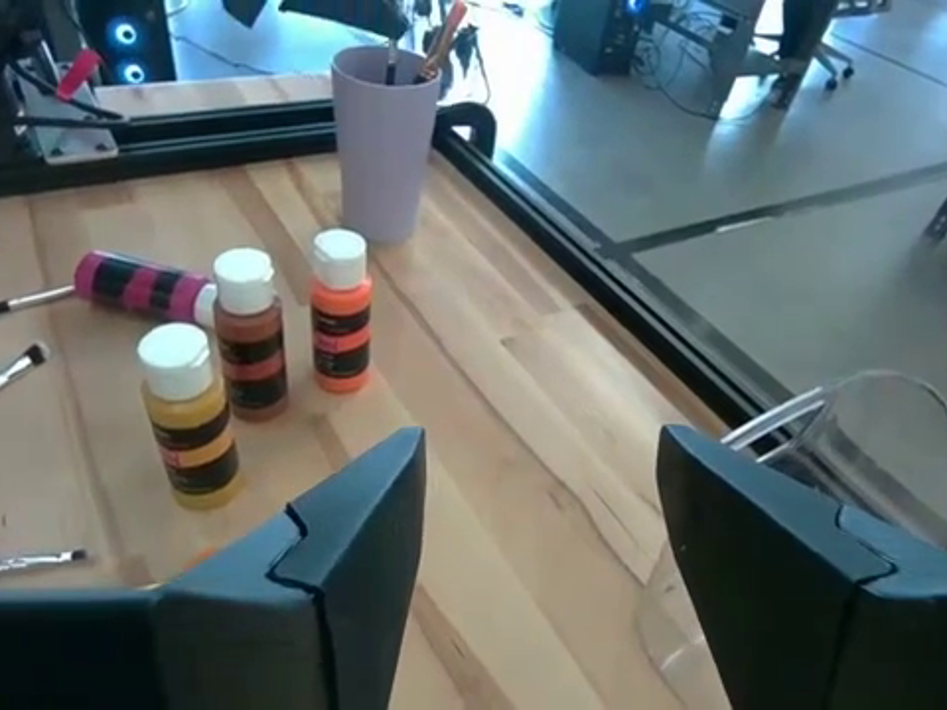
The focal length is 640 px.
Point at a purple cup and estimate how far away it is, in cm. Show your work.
Position in the image: (387, 115)
Endpoints: (338, 143), (429, 143)
Apparent span = 429 - 338 = 91 px
Actual span: about 6.6 cm
Depth = focal length * actual span / apparent span = 640 * 6.6 / 91 = 46.4 cm
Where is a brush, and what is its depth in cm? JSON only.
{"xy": [32, 357], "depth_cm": 37.2}
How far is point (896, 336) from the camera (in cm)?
203.5
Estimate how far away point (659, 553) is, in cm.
34.5
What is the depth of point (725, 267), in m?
2.184
